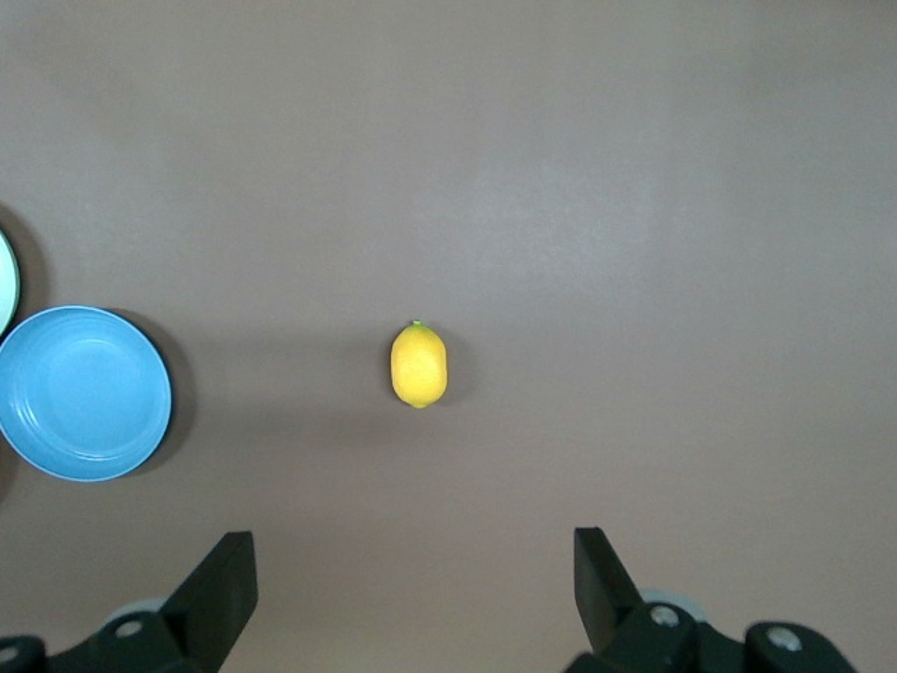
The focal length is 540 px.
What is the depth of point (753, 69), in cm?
57.5
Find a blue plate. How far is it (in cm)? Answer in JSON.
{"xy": [83, 393], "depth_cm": 60.4}
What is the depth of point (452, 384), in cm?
61.4
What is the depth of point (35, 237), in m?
0.596
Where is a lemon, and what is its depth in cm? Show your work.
Position in the image: (416, 365)
Opposite edges: (419, 321), (419, 408)
Size in the image = 408 - 321 = 87 px
True size: about 9.0 cm
Distance from the camera = focal length * true size / size in the image = 540 * 9.0 / 87 = 55.9 cm
